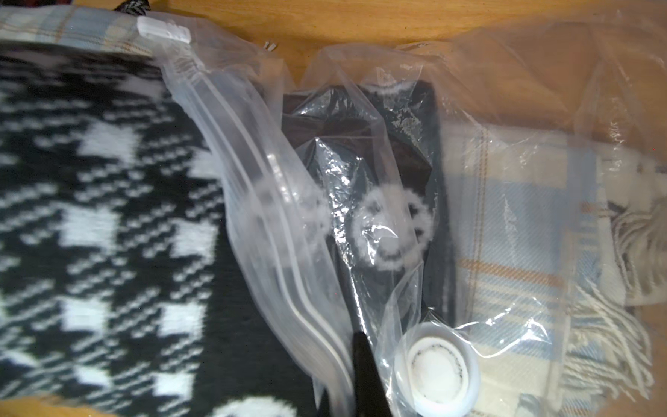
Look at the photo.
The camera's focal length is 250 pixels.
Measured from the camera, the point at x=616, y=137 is 0.24 m away.
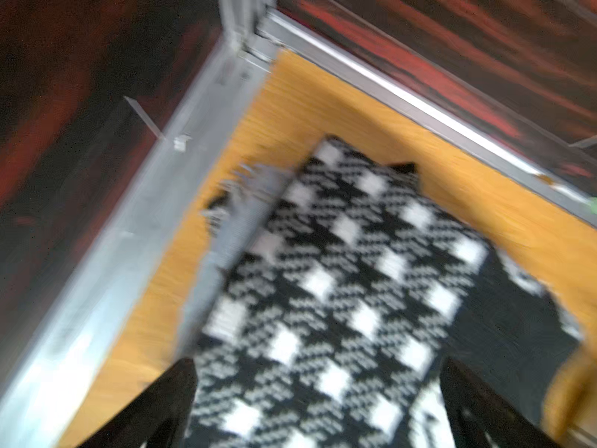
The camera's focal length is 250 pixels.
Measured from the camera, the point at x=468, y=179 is 0.34 m away.
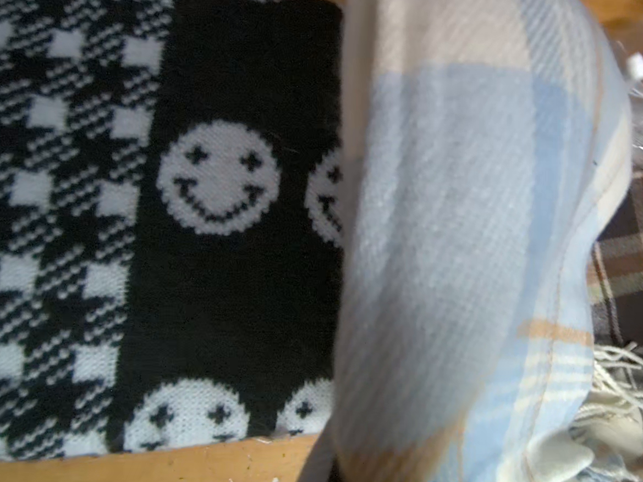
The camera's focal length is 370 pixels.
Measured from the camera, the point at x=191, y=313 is 0.22 m away.
